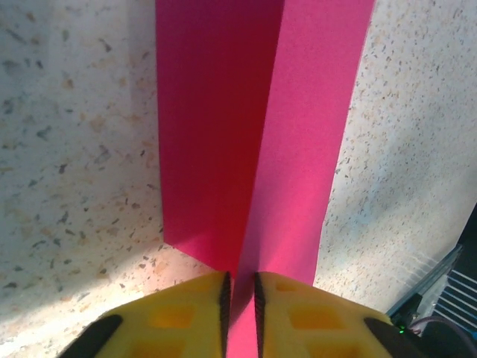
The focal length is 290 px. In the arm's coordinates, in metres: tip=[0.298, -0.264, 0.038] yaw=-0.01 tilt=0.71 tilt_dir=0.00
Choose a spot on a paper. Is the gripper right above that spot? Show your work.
Paper: at (313, 134)
Going straight down, the gripper lands at: (242, 285)
Gap right in the image: about 0.033 m
Gap up in the image: about 0.042 m
Image right, in the arm's axes = (cos(yaw), sin(yaw)) = (cos(-0.01), sin(-0.01)) = (1.000, -0.010)
Image up, in the arm's axes = (-sin(yaw), cos(yaw)) = (0.010, 1.000)
Move = gap right * image right + gap up * image up = 0.033 * (1.000, -0.010) + 0.042 * (0.010, 1.000) = (0.033, 0.042) m
Goal = tip + move = (0.298, -0.264) + (0.033, 0.042) = (0.331, -0.222) m
Length of the move = sqrt(0.033^2 + 0.042^2) = 0.053 m
Lined up (within 0.02 m)? 0.053 >= 0.02, so no
